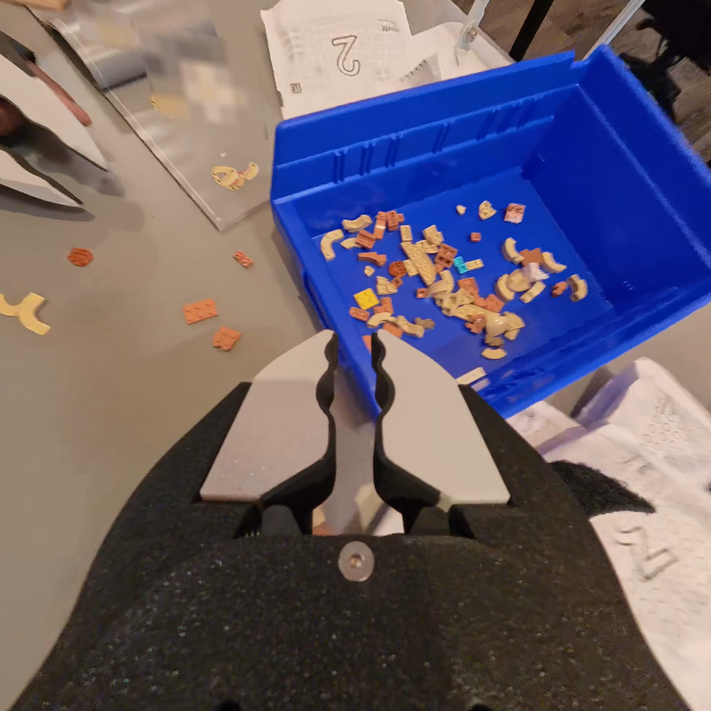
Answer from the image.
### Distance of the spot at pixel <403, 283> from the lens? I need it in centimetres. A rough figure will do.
28 cm.

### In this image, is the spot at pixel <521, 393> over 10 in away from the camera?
No.

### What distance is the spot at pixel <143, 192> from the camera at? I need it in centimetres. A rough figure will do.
27 cm.

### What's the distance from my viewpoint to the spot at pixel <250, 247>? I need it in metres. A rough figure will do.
0.27 m.

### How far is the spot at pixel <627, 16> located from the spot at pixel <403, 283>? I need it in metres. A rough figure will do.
0.31 m.

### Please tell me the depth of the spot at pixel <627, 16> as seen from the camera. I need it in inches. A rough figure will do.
11 in.

